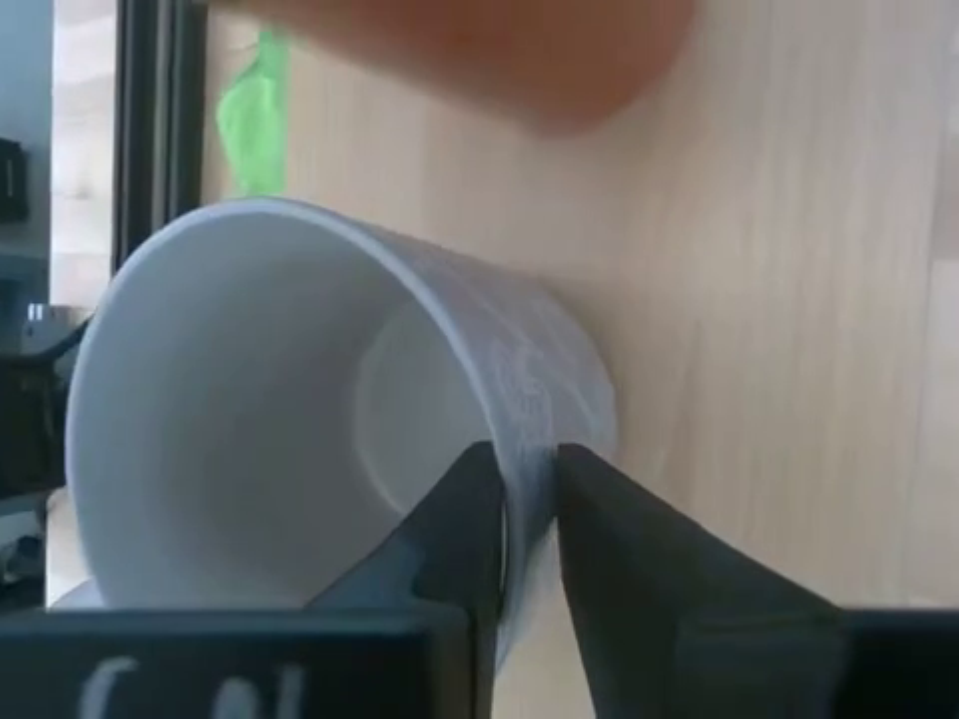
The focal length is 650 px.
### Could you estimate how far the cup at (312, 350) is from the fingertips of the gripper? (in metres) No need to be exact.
0.08 m

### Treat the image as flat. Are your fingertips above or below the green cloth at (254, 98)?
below

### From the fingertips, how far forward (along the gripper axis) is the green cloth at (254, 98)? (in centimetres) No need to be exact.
38 cm

